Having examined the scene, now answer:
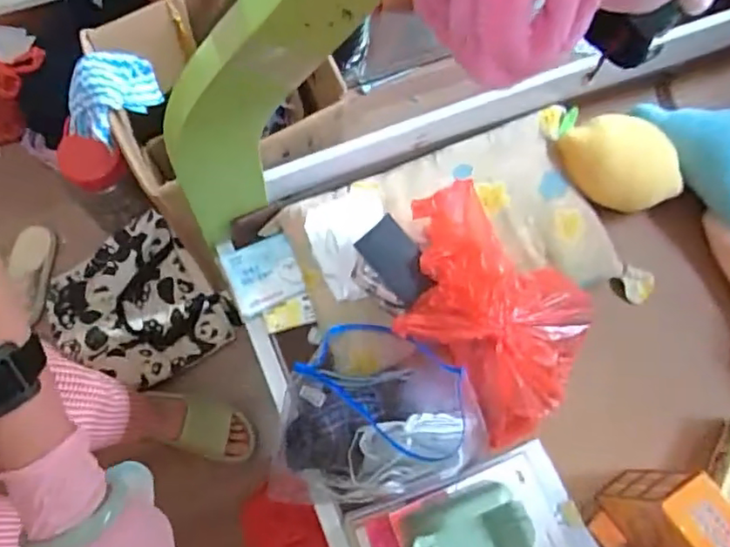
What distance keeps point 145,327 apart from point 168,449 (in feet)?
0.827

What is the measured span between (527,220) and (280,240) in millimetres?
364

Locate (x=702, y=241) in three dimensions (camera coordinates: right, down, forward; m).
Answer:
(0.529, -0.049, 0.967)

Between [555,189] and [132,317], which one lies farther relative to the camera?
[132,317]

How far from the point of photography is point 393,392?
0.791m

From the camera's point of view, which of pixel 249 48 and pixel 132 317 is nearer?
pixel 249 48

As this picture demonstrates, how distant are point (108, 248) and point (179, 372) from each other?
30.5 centimetres

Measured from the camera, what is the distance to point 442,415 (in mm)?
736

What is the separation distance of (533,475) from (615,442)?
0.501ft

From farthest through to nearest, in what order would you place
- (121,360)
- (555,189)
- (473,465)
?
(121,360) > (555,189) > (473,465)

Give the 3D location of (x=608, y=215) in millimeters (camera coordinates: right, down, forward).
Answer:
(379, -90, 952)

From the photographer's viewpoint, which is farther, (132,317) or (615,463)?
(132,317)

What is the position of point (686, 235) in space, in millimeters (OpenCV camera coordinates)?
(506, -59, 968)

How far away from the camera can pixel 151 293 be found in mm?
1218

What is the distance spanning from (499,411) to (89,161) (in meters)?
0.849

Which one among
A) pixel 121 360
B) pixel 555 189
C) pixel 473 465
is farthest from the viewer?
pixel 121 360

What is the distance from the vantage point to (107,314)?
3.884 ft

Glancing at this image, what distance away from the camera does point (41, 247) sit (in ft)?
4.287

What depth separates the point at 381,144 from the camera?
0.823m

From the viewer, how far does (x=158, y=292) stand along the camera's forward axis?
48.29 inches

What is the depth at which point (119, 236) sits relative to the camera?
122.3 centimetres

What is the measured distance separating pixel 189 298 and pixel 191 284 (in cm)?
3.2

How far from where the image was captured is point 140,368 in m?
1.147
